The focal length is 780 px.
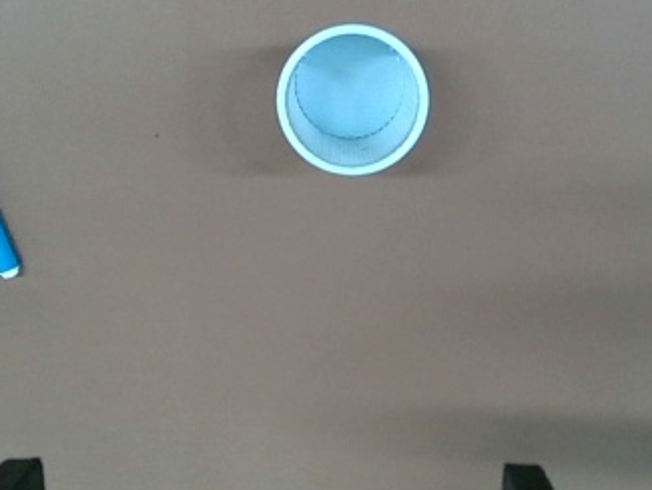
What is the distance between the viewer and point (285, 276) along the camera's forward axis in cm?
59.3

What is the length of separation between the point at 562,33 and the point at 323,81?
6.74 inches

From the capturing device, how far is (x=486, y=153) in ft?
1.845

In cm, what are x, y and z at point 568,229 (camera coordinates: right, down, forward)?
(18.2, -1.2, 57.9)

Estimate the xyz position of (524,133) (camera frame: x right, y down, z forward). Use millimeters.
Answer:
(144, -81, 557)

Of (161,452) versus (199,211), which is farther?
(161,452)

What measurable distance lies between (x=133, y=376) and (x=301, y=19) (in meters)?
0.306

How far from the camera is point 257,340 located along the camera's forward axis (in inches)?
23.99

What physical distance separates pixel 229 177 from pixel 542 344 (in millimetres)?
273

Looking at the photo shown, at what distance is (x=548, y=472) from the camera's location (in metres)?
0.642

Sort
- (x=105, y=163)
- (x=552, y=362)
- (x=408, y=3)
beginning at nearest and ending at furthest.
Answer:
(x=408, y=3) < (x=105, y=163) < (x=552, y=362)

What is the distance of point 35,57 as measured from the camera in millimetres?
544

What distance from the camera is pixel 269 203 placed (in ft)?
1.888

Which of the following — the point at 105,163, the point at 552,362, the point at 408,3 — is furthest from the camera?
the point at 552,362

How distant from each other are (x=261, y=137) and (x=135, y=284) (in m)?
0.150

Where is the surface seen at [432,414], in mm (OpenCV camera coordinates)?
(85, 134, 627)

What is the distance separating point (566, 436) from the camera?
2.073 ft

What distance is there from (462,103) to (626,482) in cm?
34.5

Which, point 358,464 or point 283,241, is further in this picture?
point 358,464

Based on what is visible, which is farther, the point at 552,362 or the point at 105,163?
the point at 552,362

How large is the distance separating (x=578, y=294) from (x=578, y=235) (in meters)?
0.047

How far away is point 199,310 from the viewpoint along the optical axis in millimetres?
602

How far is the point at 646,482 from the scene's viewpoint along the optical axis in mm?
644
